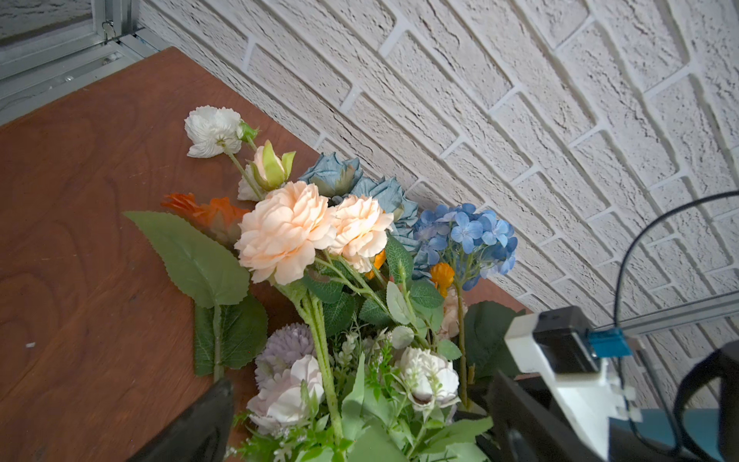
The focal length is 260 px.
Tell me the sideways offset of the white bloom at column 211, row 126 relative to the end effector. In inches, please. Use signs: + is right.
-6.3
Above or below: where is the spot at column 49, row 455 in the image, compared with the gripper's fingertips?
below
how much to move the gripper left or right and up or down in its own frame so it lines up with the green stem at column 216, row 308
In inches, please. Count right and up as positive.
[-4.6, -2.1]
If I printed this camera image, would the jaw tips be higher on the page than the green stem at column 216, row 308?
no
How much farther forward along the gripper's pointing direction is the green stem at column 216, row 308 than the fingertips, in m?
0.106
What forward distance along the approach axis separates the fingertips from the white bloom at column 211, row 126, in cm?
24.3
